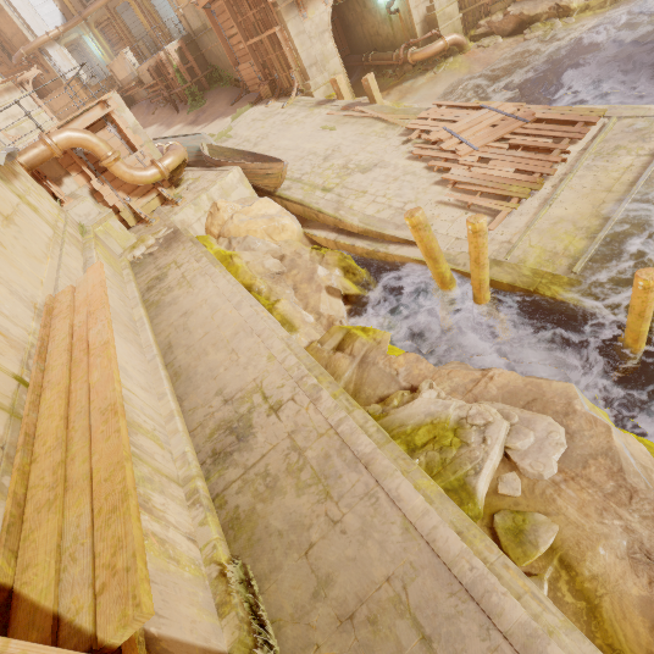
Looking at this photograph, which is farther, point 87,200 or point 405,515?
point 87,200

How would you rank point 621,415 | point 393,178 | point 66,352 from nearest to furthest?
1. point 66,352
2. point 621,415
3. point 393,178

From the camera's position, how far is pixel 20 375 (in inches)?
134

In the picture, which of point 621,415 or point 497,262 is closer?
point 621,415

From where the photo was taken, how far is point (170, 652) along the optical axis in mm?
2390

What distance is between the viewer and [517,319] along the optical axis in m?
8.35

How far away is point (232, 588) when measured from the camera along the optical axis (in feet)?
10.4

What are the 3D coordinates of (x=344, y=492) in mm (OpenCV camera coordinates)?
(151, 1428, 3480)

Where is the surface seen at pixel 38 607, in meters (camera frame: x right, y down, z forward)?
(-1.28, 1.23, 1.79)

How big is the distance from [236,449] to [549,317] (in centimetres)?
650

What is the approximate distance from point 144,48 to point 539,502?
39.4 m

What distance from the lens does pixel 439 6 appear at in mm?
17433

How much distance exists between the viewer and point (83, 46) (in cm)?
3114

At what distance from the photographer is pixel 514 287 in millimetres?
7749

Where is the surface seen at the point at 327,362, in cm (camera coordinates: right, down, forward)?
(0, 61, 692)

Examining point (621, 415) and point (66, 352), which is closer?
point (66, 352)

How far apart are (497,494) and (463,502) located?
0.45 meters

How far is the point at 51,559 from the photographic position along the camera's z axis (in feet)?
6.37

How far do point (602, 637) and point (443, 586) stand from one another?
5.50ft

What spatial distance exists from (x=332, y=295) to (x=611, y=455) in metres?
6.39

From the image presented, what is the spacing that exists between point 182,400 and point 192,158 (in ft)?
45.3

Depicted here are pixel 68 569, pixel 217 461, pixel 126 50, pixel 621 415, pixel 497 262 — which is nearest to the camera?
pixel 68 569

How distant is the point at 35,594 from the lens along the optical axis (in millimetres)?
1839
